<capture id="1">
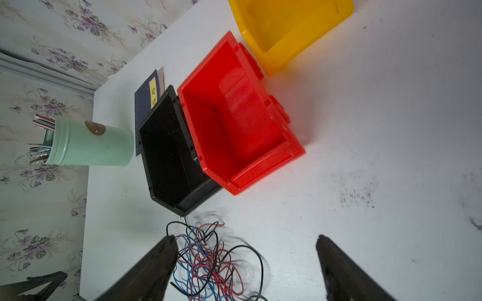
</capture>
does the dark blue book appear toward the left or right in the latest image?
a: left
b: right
a
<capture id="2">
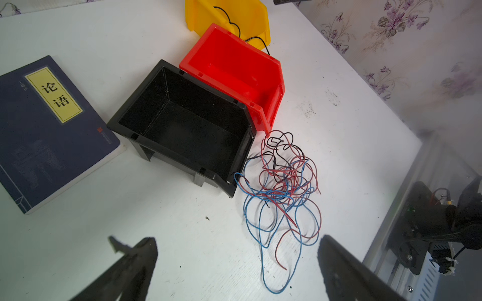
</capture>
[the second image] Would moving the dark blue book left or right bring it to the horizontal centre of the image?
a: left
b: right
b
